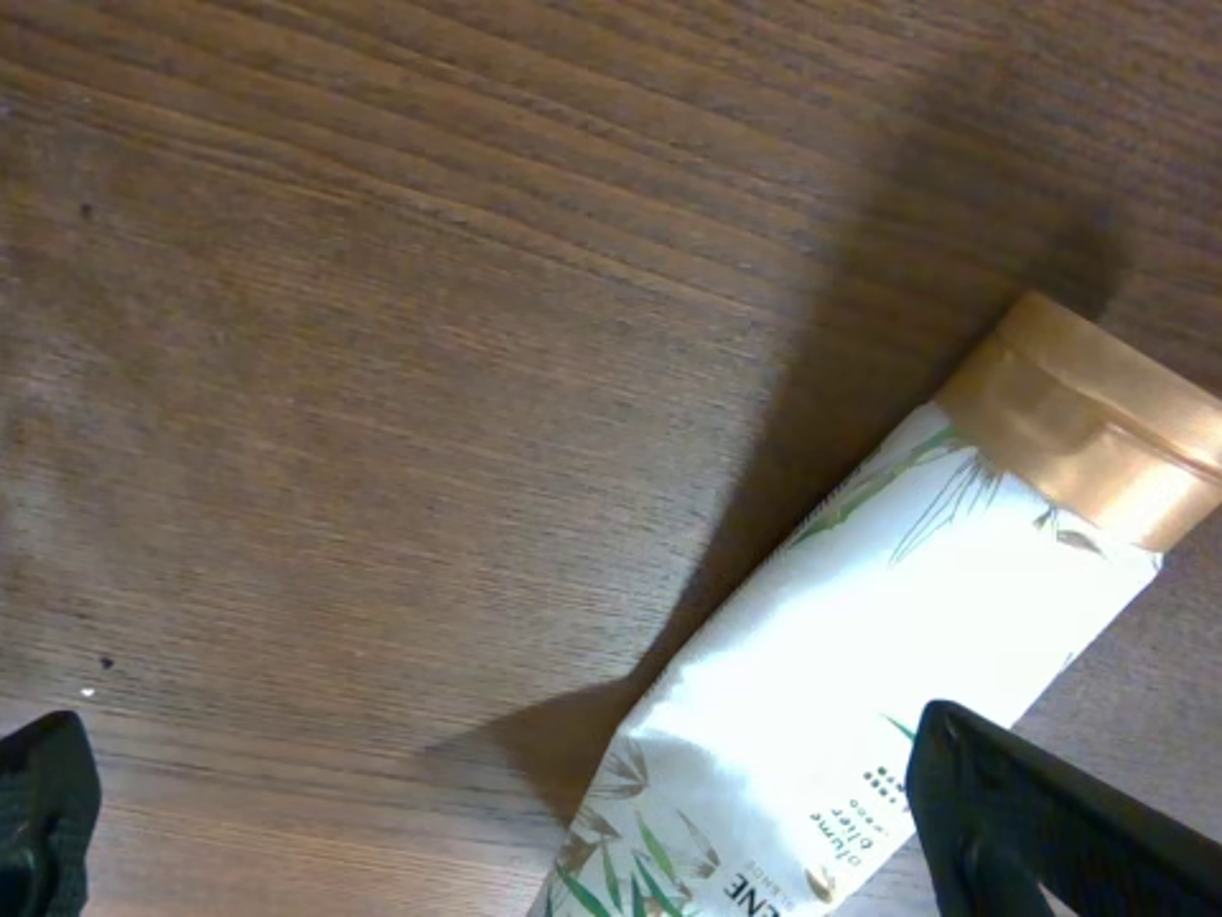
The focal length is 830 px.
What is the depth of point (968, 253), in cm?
16.6
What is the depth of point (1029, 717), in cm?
22.4
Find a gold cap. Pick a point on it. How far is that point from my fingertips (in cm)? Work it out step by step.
Where the fingertips would meet: pixel (500, 753), depth ≈ 9.5 cm
Gold cap: pixel (1131, 447), depth ≈ 13.4 cm
Forward = object depth − fingertip depth = 13.4 − 9.5 = 3.9 cm
Right of the fingertips ≈ 10.3 cm
Down from the fingertips ≈ -3.6 cm
Distance = √(forward² + right² + down²) = √(3.9² + 10.3² + (-3.6)²) = 11.6 cm
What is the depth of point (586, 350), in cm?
17.3
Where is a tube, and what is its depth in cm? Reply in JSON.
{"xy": [945, 584], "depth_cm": 15.4}
